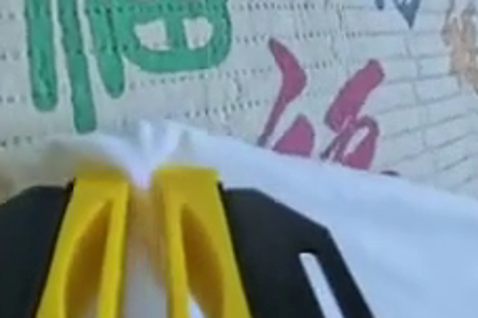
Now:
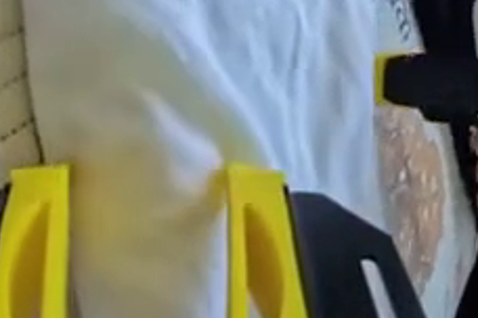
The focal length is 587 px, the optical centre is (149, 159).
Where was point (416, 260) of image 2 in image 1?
out of view
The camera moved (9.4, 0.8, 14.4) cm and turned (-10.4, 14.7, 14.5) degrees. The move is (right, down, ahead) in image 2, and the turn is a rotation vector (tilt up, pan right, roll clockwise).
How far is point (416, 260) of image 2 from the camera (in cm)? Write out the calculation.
In image 1: out of view, so can't triangulate
Estimated depth ≈ 38.5 cm
